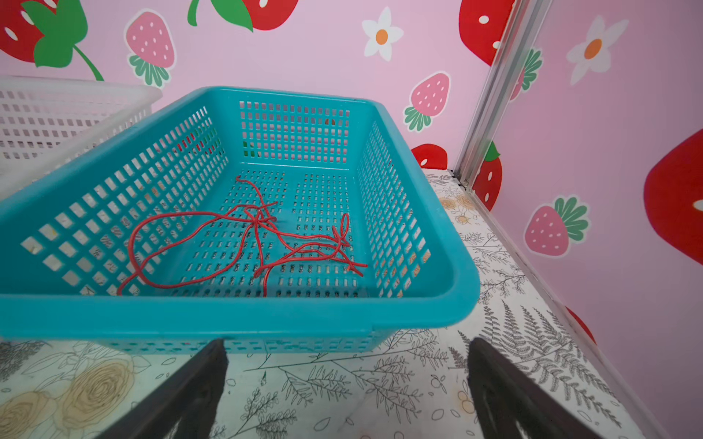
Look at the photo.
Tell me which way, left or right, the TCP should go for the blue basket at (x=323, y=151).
Left
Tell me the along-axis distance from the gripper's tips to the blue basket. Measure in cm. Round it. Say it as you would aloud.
Thirty-three centimetres
